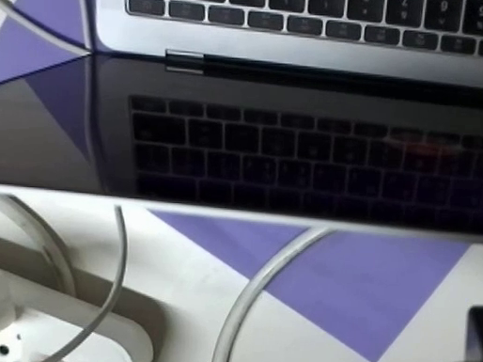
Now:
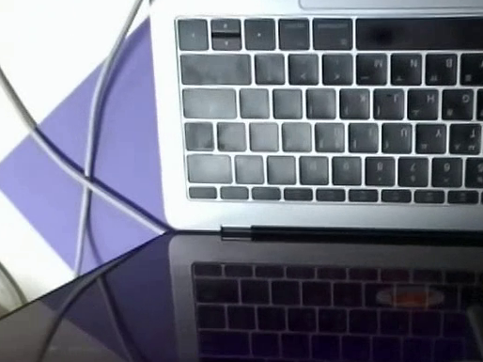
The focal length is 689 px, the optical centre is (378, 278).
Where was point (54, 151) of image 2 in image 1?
[43, 29]
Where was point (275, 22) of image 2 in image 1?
out of view
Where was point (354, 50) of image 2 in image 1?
out of view
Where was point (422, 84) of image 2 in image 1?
out of view
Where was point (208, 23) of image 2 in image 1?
out of view
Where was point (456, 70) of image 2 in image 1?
out of view
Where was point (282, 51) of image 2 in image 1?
out of view
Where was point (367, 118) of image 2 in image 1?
out of view
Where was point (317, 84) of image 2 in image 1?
out of view
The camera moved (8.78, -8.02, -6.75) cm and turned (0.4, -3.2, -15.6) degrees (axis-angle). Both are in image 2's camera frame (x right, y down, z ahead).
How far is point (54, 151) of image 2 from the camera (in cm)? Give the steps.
In image 1: (43, 29)
Lens distortion: small
Without the rotation = (43, 29) rotated by (-0.4, 3.2, 15.6) degrees = (166, -34)
Parallax in y = -34 - 151 = -185 px
Pixels from centre = -34 - 278 = -312 px
Depth = (focal length * move down - pixels from centre * move ahead) / parallax = (689 * (-8.02) - (-312) * (-6.75)) / (-185) = (-5525.78 - 2106) / (-185) = -7631.78 / (-185) = 41.3 cm
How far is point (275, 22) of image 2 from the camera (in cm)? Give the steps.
In image 1: out of view, so can't triangulate
Depth by eye: about 37.7 cm
